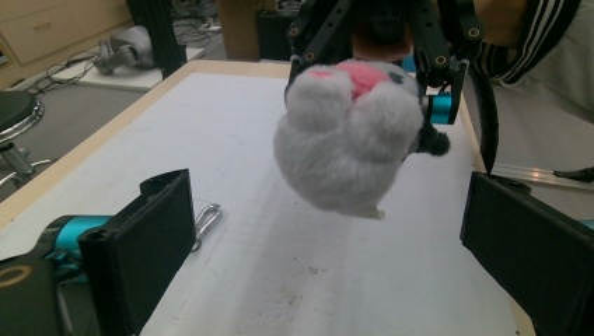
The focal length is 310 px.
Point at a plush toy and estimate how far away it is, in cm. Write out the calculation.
Location: (353, 126)
Edge pixels: (299, 74), (394, 179)
Span in the image = √((394 - 299)² + (179 - 74)²) = 142 px
Actual span ≈ 5.1 cm
Distance from the camera = focal length × actual span / span in the image = 310 × 5.1 / 142 = 11.1 cm
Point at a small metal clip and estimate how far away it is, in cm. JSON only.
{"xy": [210, 213], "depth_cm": 33.1}
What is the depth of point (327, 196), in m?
0.109
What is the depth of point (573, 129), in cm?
154.8
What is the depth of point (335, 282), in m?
0.266
